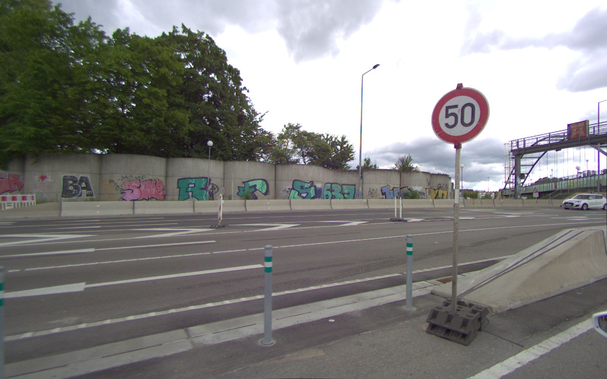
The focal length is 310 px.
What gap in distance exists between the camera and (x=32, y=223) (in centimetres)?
1321

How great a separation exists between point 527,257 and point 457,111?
341 cm

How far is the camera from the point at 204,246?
813 centimetres

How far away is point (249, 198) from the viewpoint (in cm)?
2253

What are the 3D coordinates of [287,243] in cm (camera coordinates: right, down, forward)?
(-51, 141, 871)

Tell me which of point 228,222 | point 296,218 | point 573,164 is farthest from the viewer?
point 573,164

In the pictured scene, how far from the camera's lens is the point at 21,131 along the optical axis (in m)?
20.4

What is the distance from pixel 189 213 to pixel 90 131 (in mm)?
13414

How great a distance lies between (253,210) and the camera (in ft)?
71.0

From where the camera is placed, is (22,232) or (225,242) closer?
(225,242)

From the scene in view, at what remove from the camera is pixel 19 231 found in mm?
10499

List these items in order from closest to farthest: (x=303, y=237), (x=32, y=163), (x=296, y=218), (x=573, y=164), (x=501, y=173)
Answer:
(x=303, y=237)
(x=296, y=218)
(x=32, y=163)
(x=501, y=173)
(x=573, y=164)

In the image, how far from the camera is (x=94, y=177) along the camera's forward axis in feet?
79.8

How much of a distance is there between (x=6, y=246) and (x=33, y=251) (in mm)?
1364

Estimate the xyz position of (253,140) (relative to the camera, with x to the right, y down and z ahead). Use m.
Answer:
(-5.13, -4.82, 30.26)

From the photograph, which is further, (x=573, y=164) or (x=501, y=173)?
(x=573, y=164)

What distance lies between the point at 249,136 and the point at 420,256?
83.5 feet

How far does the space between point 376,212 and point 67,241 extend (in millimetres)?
16081

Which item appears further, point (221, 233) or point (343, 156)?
point (343, 156)

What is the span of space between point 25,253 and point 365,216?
14126mm

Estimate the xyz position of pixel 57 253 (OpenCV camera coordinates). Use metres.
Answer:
(-5.63, 1.34, 7.06)

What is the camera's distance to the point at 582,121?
1079 inches

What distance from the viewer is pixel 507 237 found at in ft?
34.6
